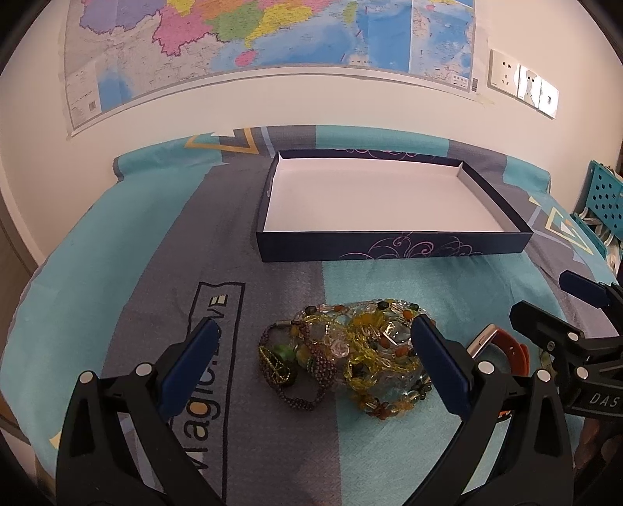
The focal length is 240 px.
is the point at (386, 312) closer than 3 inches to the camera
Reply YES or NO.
NO
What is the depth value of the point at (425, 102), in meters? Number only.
0.337
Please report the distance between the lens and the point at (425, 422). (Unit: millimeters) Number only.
102
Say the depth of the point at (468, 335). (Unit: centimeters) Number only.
14.2
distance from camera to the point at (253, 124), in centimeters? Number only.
37.1
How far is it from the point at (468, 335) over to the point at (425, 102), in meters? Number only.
0.394
